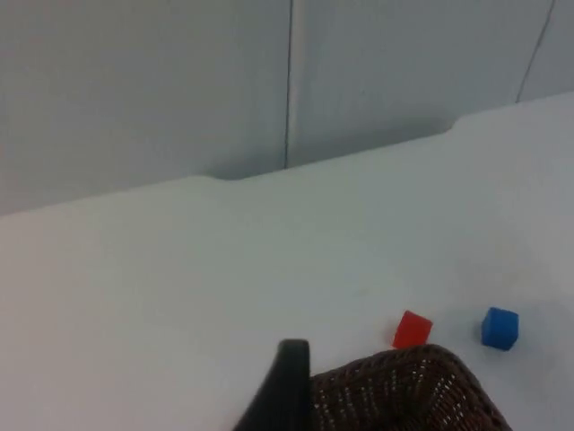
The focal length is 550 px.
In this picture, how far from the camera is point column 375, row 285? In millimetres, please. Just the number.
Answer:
618
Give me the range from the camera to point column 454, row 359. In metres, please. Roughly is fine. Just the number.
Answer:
0.48
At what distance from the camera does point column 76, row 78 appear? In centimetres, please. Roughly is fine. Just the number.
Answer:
58
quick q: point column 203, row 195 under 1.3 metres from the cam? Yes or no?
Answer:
Yes.
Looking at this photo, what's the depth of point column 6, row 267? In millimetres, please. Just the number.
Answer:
613
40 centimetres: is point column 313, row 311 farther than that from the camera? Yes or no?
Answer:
Yes.
